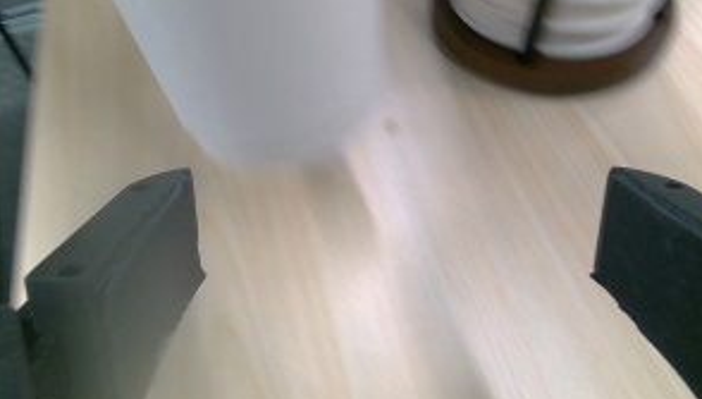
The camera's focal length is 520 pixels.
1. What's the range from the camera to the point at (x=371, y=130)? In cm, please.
21.5 cm, roughly.
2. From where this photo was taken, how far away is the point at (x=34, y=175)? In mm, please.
The point at (x=34, y=175) sits about 215 mm away.
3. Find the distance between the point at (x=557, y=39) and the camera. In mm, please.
That's 198 mm.
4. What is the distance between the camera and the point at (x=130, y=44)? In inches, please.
It's 9.9 in away.
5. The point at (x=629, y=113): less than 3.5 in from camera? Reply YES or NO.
NO
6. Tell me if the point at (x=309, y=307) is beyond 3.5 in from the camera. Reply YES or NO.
YES
